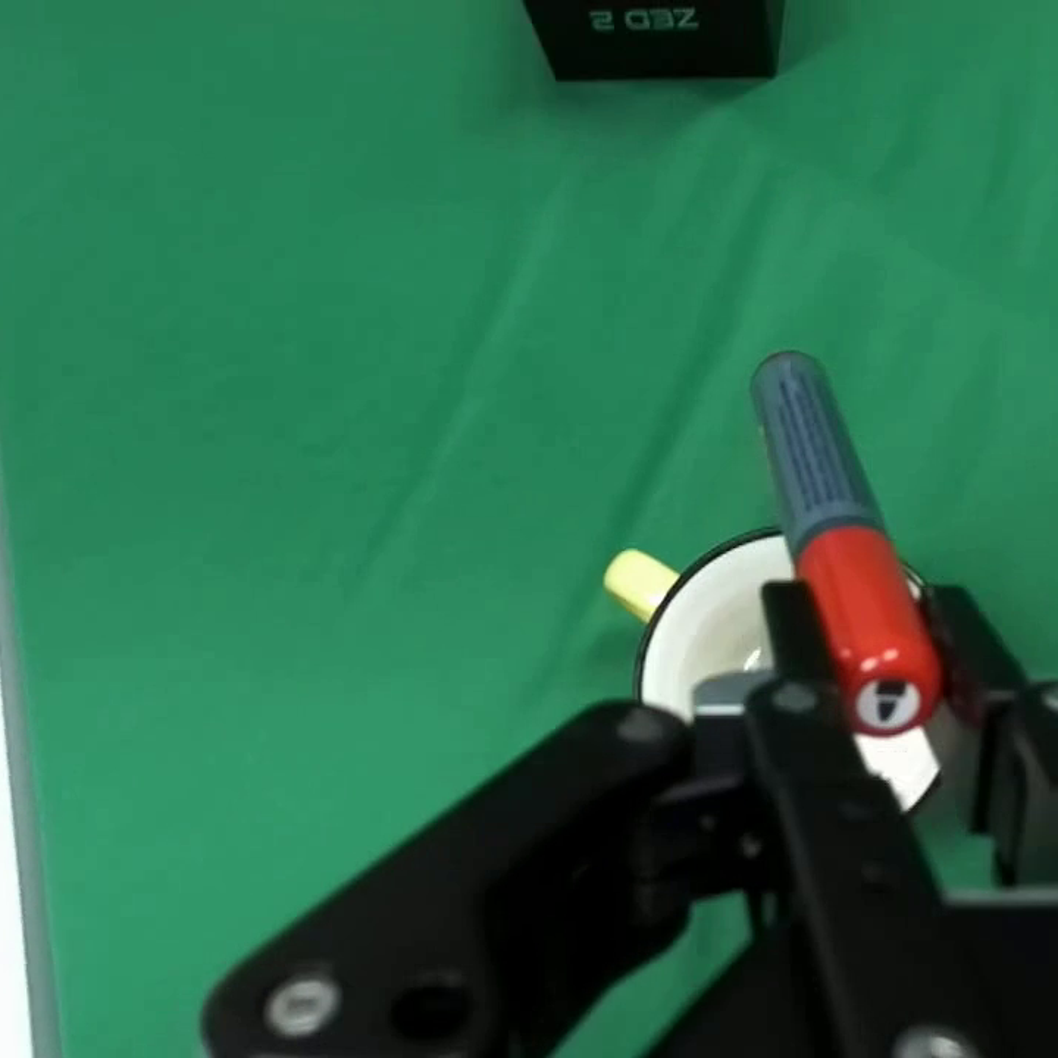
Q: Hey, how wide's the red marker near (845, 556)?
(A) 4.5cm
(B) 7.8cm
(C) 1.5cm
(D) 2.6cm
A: C
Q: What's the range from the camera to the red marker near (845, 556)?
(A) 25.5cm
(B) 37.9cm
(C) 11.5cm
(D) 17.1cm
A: D
